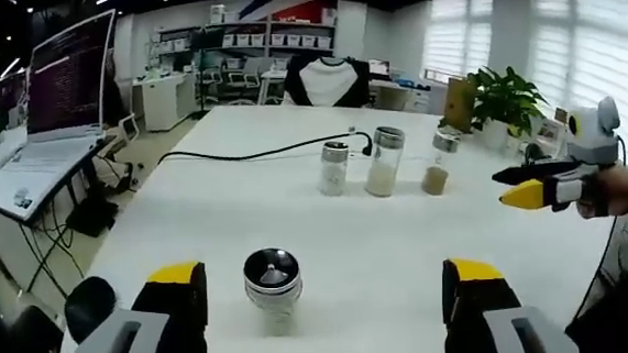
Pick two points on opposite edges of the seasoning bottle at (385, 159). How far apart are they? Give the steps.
True span: about 12.9 cm
Edge pixels: (379, 196), (391, 128)
Span in the image = sqrt((391 - 379)^2 + (196 - 128)^2) = 69 px
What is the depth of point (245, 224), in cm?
32.3
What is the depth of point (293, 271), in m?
0.159
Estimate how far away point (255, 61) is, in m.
4.048
